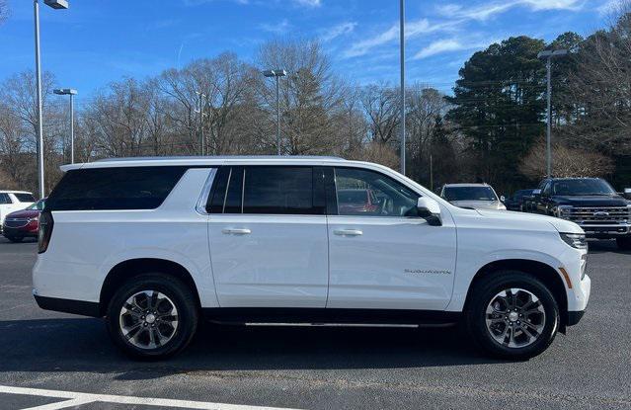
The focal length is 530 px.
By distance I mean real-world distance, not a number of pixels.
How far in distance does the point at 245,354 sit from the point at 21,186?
57.0 metres

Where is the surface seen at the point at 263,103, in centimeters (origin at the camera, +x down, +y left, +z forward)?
(-947, 487, 4928)

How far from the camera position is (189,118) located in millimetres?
59656

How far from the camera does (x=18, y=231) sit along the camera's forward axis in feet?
57.1

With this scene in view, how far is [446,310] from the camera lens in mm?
5059

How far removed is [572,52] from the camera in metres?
49.7

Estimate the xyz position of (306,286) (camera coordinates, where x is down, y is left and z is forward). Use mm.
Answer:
(772, 85, 5043)

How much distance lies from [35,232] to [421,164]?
2353 inches

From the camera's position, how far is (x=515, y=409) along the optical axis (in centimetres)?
406

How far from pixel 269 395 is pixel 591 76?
3481 centimetres

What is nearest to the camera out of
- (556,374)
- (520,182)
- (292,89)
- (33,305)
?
(556,374)

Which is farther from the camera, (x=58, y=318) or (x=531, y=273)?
(x=58, y=318)

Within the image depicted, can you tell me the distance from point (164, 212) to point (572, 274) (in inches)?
156

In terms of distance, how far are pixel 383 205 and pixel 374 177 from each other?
0.30m

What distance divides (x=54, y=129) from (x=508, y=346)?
2279 inches

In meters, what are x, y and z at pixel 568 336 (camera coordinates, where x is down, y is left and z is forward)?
(1.48, -2.85, 5.96)

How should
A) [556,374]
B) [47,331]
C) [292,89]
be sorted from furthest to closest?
[292,89] > [47,331] > [556,374]

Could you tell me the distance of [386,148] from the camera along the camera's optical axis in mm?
50031

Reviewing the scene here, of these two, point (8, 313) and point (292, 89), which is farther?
point (292, 89)

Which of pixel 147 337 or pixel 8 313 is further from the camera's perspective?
pixel 8 313

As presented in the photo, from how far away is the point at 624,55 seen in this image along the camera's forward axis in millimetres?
30891

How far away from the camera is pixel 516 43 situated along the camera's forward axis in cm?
6031

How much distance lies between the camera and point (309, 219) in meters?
5.07
